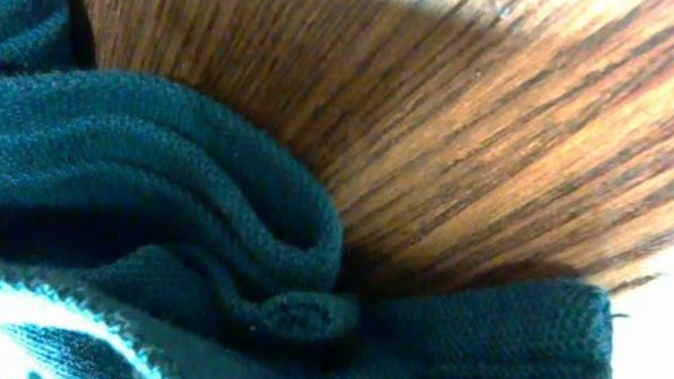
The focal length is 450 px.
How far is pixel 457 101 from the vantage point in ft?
0.167

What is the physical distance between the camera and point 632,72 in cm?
4.1

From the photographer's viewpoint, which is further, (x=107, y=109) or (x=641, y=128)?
(x=107, y=109)

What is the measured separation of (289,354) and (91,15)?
0.205 feet

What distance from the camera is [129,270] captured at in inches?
2.32

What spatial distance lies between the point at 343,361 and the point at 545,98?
5.1 centimetres

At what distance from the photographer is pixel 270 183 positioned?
68 mm

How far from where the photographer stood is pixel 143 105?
0.065 metres

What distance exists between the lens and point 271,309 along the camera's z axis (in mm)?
67

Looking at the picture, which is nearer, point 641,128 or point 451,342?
point 641,128

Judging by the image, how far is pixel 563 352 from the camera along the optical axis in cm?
5.8

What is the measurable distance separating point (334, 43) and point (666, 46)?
0.033 metres

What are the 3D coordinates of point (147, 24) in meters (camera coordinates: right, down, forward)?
(-0.028, -0.025, 0.066)

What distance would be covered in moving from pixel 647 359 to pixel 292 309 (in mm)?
50

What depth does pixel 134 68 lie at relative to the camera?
0.073 metres

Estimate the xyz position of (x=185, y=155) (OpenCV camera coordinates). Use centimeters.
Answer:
(-2.2, -0.5, 6.5)

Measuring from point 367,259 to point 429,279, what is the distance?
1.1 cm

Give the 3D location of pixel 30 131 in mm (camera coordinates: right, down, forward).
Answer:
(-44, -8, 63)

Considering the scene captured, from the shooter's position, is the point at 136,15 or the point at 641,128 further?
the point at 136,15

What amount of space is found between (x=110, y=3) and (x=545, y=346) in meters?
0.079

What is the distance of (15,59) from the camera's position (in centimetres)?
6.7
